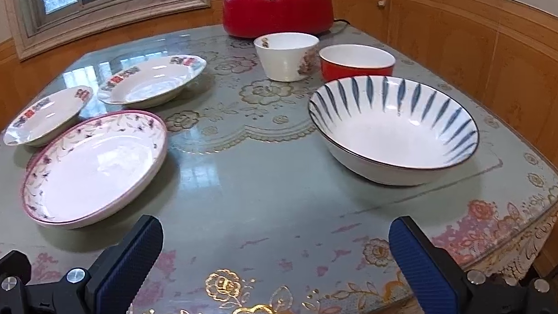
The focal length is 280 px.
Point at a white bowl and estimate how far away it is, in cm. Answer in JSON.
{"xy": [287, 55], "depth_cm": 42.7}
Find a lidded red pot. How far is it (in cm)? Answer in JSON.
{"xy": [277, 8], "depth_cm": 63.6}
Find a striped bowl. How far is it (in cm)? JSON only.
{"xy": [393, 130], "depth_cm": 30.9}
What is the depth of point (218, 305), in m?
0.161
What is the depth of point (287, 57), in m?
0.428
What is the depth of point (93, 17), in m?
1.301
